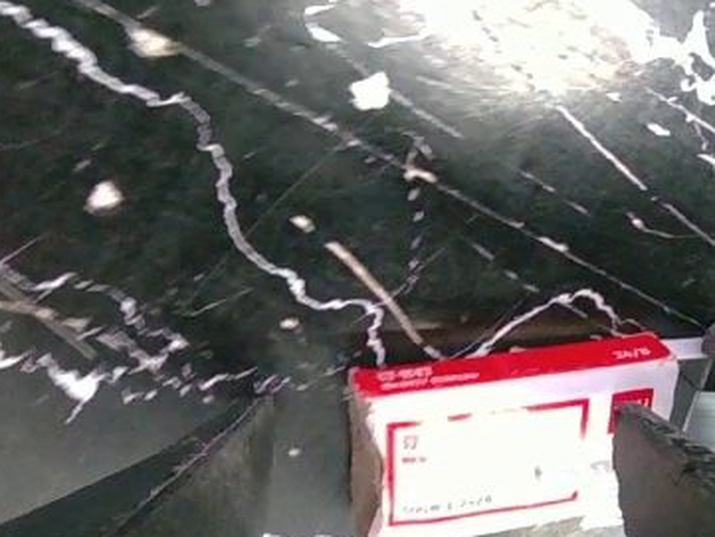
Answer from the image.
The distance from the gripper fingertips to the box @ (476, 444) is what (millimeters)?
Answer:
13 mm
